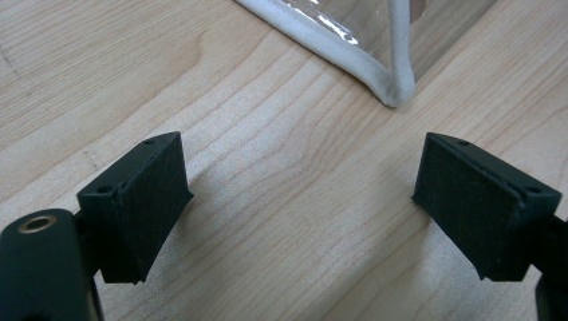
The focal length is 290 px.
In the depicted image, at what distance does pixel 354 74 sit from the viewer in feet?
0.41

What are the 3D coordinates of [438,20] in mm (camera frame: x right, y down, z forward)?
(75, -69, 141)

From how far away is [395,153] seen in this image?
0.11 meters

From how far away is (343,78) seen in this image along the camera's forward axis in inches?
4.98

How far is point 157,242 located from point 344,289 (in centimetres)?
5.8

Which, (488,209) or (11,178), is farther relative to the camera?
(11,178)

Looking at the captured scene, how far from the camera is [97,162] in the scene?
4.31 inches

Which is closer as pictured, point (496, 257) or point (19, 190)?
point (496, 257)

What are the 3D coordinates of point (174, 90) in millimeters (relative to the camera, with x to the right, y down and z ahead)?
(-46, -30, 123)

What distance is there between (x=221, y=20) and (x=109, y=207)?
0.11 meters

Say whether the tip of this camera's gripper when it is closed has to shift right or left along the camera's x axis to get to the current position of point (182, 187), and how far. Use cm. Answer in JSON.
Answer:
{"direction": "left", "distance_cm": 3.7}

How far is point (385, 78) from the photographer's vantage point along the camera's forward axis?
122 mm

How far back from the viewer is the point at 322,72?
12.8 centimetres

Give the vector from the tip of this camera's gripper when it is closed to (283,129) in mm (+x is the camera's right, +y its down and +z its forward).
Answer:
(-5, -8, 8)

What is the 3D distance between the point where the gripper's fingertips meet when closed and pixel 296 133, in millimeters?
10

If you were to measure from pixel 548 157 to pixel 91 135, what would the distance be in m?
0.18

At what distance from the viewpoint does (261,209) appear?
0.10m

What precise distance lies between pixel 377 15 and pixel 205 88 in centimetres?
9.0

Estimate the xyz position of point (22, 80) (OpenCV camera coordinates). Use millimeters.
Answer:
(-113, -35, 125)

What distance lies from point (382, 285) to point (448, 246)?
27 mm

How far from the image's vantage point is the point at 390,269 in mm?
95

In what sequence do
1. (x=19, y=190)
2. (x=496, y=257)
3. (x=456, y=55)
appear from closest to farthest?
(x=496, y=257) → (x=19, y=190) → (x=456, y=55)

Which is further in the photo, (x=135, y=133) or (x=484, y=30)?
(x=484, y=30)

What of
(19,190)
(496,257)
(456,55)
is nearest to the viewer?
(496,257)

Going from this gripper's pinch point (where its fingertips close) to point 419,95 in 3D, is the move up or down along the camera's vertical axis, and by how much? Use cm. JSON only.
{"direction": "up", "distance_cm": 2.3}

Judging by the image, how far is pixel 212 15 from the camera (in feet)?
0.46

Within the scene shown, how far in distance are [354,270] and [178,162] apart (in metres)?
0.07
